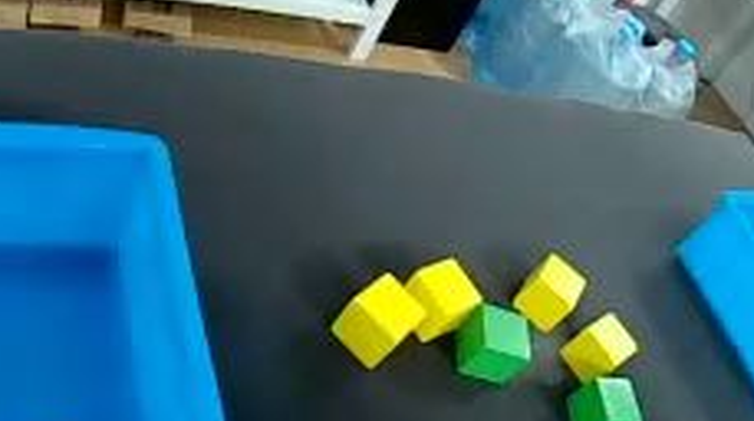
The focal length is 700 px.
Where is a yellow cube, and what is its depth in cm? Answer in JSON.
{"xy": [380, 317], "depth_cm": 33.1}
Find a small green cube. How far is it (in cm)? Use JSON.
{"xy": [492, 337], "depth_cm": 35.5}
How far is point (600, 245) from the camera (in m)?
0.501
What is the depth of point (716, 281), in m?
0.500
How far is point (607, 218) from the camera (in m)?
0.533
